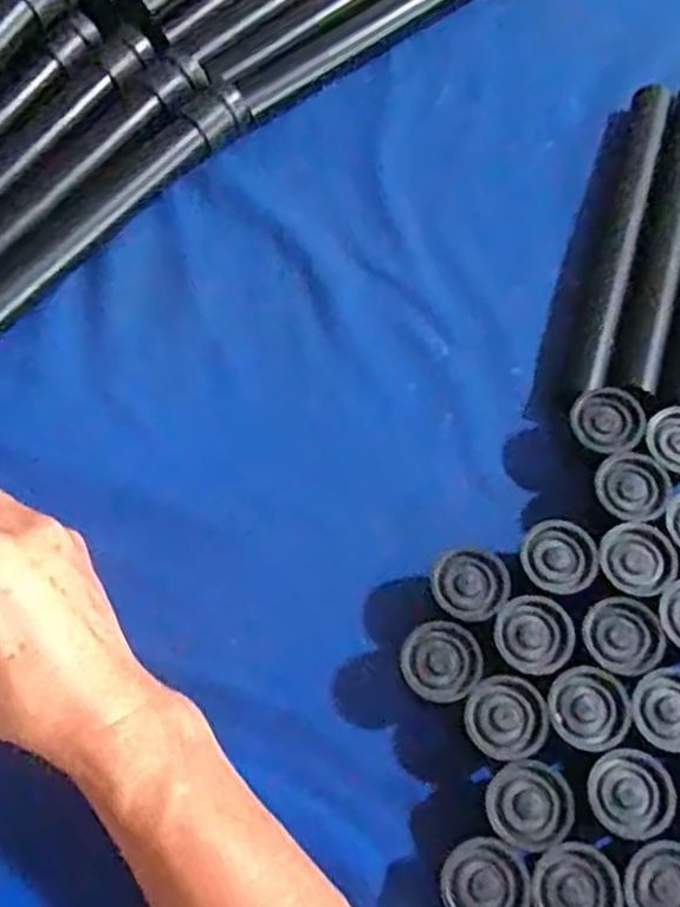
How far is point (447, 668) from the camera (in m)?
0.363
